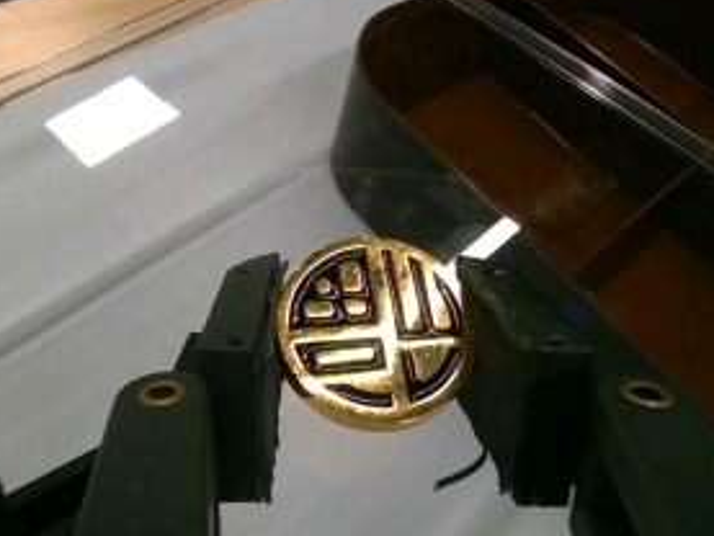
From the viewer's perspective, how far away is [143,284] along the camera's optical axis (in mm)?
218

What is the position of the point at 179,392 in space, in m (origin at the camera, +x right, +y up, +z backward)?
(-0.022, -0.015, -0.067)

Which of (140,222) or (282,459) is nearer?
(282,459)

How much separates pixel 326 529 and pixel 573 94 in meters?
0.24

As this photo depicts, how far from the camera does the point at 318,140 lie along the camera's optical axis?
27.5 centimetres

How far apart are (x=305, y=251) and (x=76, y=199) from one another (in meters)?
0.10

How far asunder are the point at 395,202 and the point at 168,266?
3.78 inches

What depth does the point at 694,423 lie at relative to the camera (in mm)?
65

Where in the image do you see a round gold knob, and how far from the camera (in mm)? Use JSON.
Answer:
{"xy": [372, 336], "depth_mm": 91}

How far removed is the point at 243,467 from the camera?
7.6 centimetres

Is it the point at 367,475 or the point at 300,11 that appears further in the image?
the point at 300,11

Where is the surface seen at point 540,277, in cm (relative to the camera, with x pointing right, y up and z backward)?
(5.9, -0.3, -18.6)

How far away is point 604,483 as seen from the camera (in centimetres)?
7.1

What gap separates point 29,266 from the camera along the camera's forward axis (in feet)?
0.69

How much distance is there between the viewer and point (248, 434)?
75 mm

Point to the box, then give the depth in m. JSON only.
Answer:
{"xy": [601, 179], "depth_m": 0.297}

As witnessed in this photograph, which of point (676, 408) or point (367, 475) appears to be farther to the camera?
point (367, 475)

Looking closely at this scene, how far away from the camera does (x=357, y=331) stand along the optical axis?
92 mm

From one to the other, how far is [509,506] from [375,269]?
147mm
